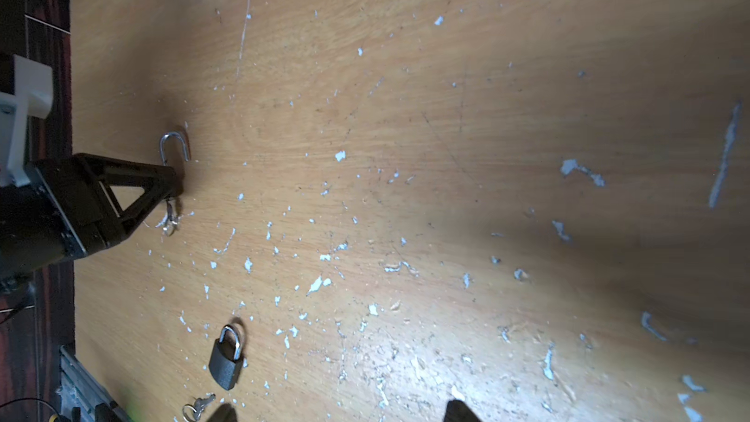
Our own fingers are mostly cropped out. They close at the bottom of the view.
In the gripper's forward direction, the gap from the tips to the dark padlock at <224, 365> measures 12.9cm.
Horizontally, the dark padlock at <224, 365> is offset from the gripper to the left.
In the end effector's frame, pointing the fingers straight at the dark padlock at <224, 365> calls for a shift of 9.3cm left and 11.8cm down.
